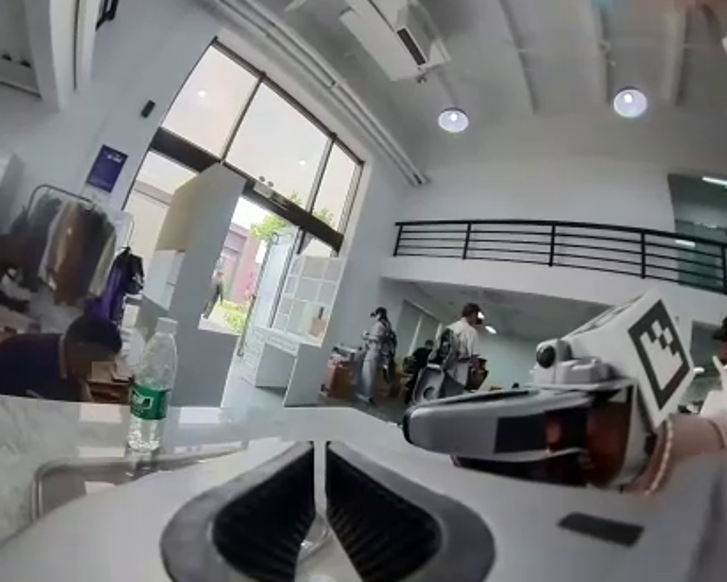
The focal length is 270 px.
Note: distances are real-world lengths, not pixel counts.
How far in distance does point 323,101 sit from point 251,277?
10.887 feet

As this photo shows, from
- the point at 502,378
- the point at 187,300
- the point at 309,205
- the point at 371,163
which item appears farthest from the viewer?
the point at 502,378

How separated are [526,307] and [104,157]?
6.697 meters

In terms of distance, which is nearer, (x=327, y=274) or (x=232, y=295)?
(x=327, y=274)

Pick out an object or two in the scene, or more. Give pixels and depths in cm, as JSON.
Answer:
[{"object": "blue wall sign", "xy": [108, 168], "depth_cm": 184.1}]

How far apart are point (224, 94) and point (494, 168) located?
5.052 metres

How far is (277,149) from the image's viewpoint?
12.692 ft

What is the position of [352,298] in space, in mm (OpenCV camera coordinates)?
(-213, 151, 5048)

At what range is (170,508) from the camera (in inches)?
8.68

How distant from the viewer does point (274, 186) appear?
3.882 meters

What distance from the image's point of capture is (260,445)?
484 mm

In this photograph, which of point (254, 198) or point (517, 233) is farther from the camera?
point (517, 233)

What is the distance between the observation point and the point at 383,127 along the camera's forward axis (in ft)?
15.353

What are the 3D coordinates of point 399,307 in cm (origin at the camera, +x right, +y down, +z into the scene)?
(86.7, 39.7, 637.1)

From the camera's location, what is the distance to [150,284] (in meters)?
1.831

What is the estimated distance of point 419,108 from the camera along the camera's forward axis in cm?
513.7

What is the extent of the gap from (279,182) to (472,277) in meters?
3.613

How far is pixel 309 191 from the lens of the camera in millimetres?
4452
